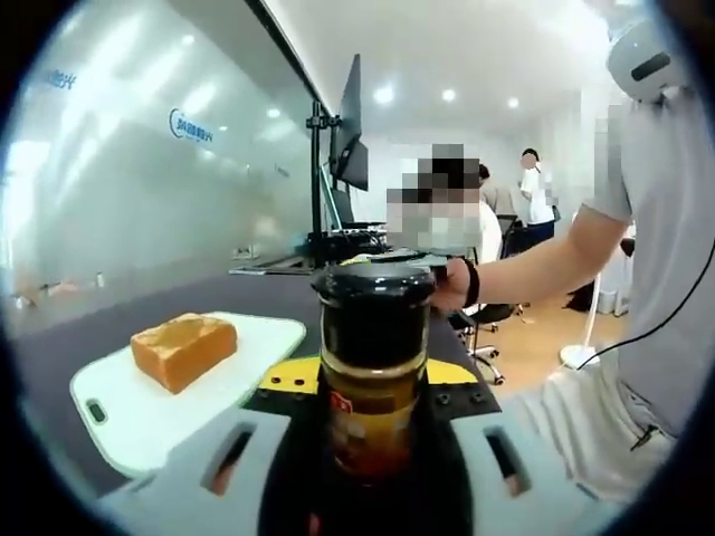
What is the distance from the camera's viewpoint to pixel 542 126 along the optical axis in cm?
204.4

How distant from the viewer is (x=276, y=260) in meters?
1.349

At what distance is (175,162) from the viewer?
54.0cm

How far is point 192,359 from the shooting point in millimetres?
150

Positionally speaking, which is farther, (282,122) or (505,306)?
(282,122)

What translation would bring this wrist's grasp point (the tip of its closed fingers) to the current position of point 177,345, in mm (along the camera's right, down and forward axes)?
(-156, 23, 18)

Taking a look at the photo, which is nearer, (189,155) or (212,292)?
(212,292)

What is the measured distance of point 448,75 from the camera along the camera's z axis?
1613mm

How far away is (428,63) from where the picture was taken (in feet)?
4.847

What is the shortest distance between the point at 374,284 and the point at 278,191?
147.7cm

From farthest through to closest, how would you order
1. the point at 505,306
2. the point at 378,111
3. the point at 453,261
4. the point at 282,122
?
the point at 378,111, the point at 282,122, the point at 505,306, the point at 453,261

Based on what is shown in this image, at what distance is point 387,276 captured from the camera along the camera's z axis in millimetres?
74

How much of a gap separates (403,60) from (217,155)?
1.758 metres

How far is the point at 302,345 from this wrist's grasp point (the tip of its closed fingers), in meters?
0.144

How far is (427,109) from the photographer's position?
226.1 cm

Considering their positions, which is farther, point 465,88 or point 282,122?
point 465,88

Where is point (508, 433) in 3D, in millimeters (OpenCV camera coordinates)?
(44, 53, 46)

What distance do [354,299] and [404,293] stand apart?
0.015 metres

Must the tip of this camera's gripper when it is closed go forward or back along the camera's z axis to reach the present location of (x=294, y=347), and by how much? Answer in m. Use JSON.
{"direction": "forward", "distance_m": 0.112}

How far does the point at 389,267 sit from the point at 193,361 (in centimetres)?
19.0

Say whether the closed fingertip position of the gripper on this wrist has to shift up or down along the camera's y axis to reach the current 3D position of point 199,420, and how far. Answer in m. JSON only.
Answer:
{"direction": "down", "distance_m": 0.059}

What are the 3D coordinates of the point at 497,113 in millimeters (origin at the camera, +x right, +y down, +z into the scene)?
(1576, -1728, 2071)

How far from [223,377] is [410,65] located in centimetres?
234.4

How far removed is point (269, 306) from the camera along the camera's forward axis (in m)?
0.383

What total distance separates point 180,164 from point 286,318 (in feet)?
2.259

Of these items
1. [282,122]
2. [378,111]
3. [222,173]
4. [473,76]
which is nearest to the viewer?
[222,173]

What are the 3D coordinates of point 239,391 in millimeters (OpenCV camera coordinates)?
(-99, 104, 145)
